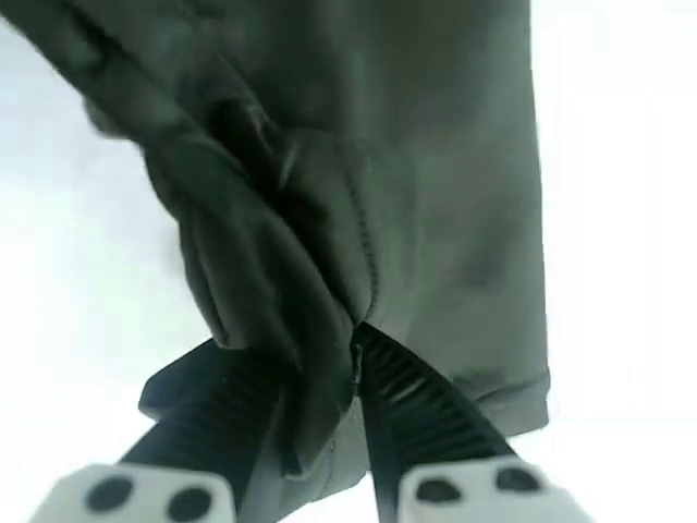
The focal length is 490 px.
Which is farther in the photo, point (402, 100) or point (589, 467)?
point (589, 467)

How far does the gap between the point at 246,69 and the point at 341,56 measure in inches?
1.02

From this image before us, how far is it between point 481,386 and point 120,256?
0.14m

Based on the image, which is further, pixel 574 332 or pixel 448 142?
pixel 574 332

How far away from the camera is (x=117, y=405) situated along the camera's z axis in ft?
0.58

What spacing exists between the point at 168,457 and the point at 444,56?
0.395 ft

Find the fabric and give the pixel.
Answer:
[317, 218]

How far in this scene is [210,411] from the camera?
93 mm

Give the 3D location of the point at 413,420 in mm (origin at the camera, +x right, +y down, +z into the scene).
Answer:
(10, 30, 92)

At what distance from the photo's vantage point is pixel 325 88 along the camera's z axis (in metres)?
0.14

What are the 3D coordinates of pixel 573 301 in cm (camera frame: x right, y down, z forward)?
(9.0, 1.7, 20.8)

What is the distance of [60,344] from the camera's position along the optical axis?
163 millimetres

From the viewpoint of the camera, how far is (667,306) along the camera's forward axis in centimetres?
22.1

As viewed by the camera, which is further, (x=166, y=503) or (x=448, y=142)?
(x=448, y=142)

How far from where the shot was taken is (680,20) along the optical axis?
170 mm

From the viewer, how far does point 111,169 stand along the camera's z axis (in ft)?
0.48

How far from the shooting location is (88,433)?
0.583 ft

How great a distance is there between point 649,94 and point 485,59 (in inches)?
3.09
